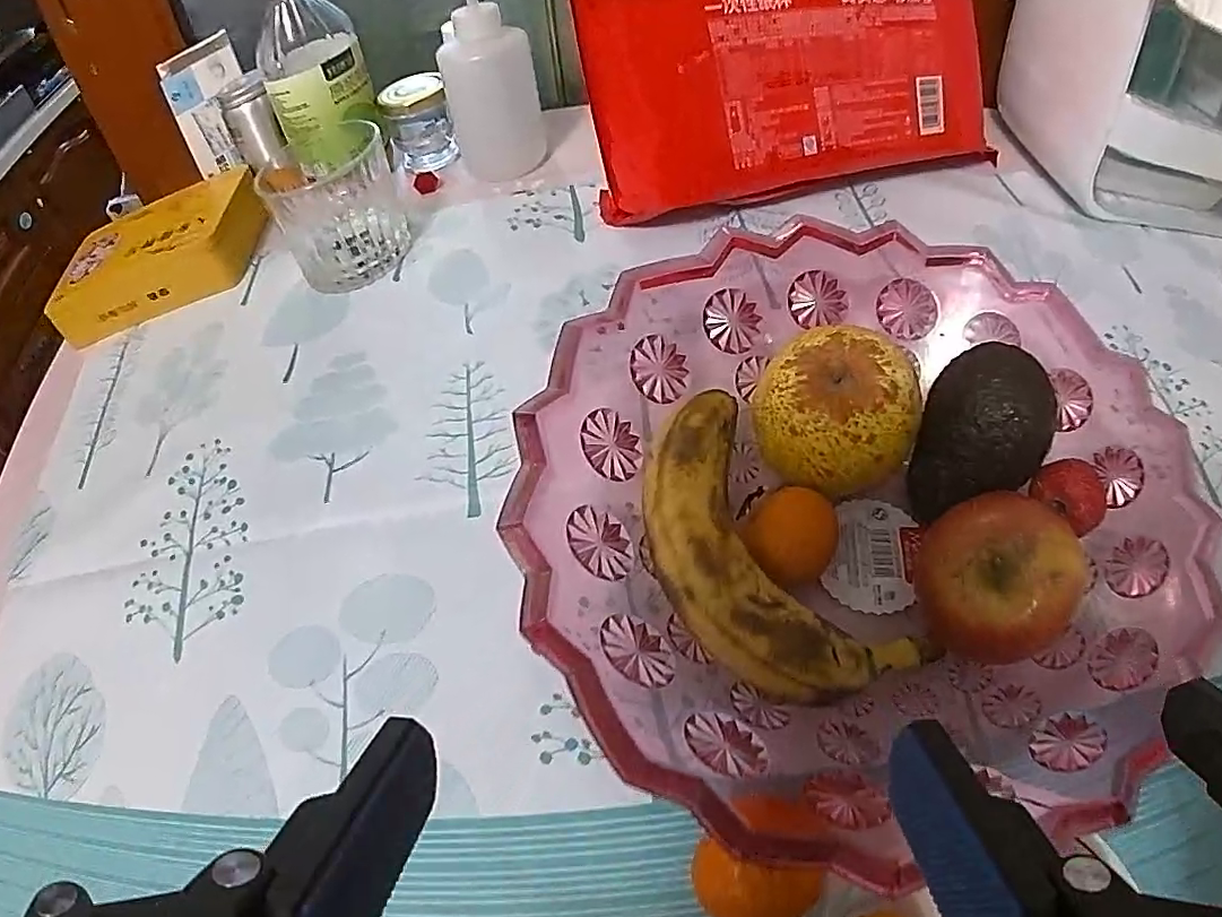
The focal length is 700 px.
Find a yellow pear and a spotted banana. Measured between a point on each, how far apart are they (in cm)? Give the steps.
Yellow pear: at (838, 409), depth ~ 25.1 cm
Spotted banana: at (716, 562), depth ~ 23.5 cm
Gap in the image plane ~ 7.4 cm
Depth gap = 25.1 - 23.5 = 1.6 cm
Straight-line distance = sqrt(gap in the image plane**2 + depth gap**2) = sqrt(7.4**2 + 1.6**2) = 7.6 cm
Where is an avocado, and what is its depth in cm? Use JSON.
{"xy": [981, 429], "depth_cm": 24.7}
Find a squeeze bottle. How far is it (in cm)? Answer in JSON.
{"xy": [487, 87], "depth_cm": 37.1}
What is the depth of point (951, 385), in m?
0.256
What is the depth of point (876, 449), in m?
0.255
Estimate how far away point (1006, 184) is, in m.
0.420
